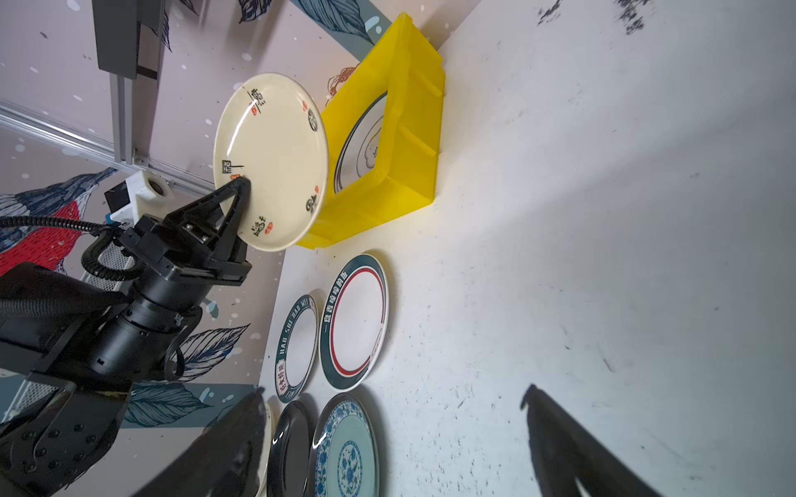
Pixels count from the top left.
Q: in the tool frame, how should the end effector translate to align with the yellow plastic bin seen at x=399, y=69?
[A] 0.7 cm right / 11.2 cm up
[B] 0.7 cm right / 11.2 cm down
[A]

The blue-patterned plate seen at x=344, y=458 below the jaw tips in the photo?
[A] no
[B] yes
[B]

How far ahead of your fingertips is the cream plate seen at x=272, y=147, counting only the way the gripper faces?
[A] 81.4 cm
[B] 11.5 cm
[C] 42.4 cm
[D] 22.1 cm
[D]

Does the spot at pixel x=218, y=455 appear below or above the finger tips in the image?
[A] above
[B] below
[B]

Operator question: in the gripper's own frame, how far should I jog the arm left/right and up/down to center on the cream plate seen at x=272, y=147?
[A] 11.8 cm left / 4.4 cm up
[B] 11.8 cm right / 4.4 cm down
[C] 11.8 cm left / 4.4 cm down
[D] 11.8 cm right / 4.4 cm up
[A]

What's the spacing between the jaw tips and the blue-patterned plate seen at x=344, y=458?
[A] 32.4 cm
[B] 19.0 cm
[A]

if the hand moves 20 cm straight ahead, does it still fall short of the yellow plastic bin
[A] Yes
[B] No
[A]

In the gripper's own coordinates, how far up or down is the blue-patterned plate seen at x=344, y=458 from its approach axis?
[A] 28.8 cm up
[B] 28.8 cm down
[B]

